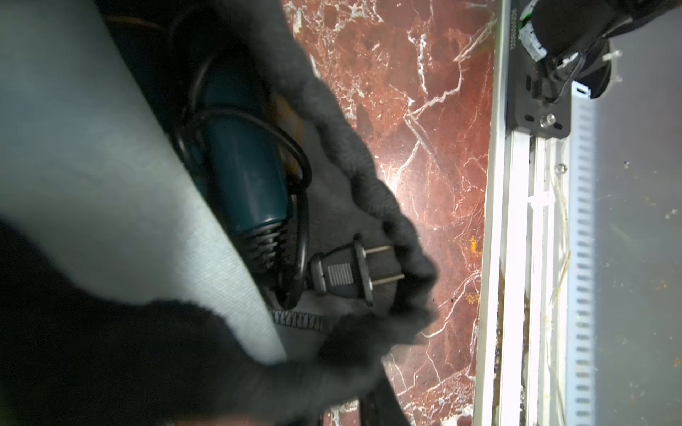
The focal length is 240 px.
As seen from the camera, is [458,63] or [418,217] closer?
[418,217]

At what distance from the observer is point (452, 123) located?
9.17 inches

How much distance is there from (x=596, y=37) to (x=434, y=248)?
21.9 centimetres

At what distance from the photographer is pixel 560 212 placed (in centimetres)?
24.8

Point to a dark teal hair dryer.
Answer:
[239, 166]

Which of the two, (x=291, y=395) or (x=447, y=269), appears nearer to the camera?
(x=291, y=395)

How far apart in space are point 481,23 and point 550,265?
0.800ft

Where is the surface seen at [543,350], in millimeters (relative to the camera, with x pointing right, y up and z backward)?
(197, -126, -231)

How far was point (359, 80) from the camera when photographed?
0.707 feet

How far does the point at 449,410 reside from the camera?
20.9cm

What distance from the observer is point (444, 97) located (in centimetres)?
23.3

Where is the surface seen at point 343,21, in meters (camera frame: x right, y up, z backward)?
(0.003, 0.162, -0.217)

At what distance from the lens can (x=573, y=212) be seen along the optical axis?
0.251m

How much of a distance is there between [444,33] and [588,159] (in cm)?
20.3

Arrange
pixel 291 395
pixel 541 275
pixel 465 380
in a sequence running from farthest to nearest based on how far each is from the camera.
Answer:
1. pixel 541 275
2. pixel 465 380
3. pixel 291 395

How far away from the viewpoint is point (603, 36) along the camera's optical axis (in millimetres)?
205

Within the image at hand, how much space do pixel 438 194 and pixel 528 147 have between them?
0.387 ft

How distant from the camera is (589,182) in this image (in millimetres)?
259
